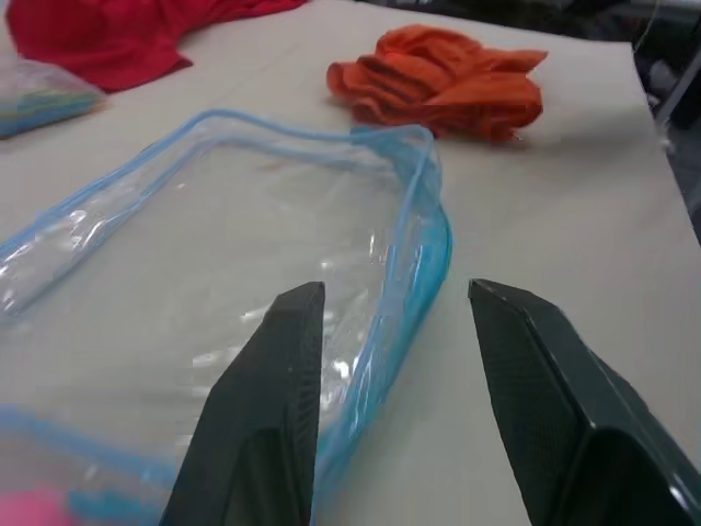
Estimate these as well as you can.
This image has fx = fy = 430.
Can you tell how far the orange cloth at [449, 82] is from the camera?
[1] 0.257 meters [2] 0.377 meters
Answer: 2
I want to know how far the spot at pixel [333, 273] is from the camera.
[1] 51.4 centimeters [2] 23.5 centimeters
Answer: 2
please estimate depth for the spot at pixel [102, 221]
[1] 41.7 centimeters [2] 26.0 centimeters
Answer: 2
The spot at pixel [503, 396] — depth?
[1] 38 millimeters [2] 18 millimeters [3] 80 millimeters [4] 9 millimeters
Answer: 3
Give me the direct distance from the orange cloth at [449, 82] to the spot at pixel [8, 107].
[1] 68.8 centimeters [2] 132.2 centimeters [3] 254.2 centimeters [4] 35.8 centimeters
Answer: 4
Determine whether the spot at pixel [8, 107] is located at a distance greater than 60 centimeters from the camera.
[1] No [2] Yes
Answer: 1
